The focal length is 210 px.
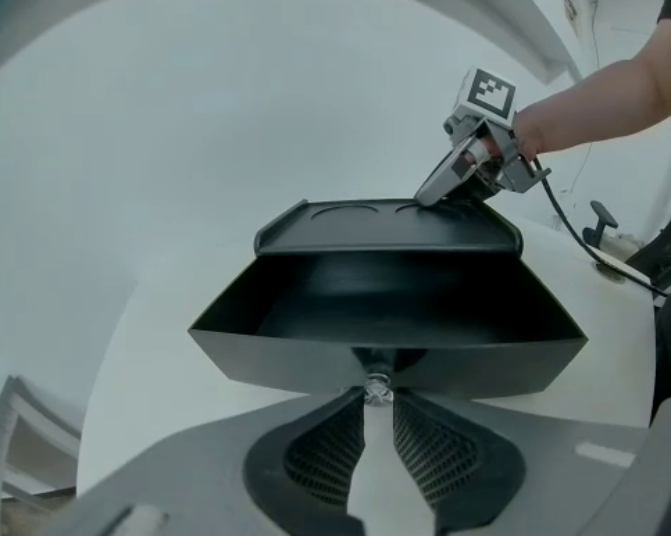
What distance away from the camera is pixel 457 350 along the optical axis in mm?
98

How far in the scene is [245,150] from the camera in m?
0.364

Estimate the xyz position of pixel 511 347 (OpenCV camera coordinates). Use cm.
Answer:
(10.1, 4.5, 9.0)

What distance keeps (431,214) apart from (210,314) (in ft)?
0.779

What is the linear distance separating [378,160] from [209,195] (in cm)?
36.8

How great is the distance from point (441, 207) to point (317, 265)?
165 mm

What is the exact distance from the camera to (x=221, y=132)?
0.332m

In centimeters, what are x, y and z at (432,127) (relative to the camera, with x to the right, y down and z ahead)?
(23.7, -37.7, 46.1)

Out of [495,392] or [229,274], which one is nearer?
[495,392]

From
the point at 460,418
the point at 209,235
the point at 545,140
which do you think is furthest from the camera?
the point at 209,235

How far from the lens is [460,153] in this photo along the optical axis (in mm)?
194

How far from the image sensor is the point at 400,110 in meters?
0.420

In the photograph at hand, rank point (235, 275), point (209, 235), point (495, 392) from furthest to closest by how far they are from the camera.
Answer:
1. point (209, 235)
2. point (235, 275)
3. point (495, 392)

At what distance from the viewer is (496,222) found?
172mm

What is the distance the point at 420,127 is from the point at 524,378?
56.9 cm

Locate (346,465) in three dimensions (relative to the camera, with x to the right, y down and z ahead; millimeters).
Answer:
(2, 98, 79)

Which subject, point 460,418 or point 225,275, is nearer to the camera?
point 460,418

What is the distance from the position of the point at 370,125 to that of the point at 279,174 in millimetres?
224

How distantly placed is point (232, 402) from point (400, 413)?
5.19 inches

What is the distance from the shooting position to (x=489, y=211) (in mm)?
185

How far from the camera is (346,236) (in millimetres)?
194

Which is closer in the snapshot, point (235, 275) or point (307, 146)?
point (235, 275)

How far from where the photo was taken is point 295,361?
4.97 inches
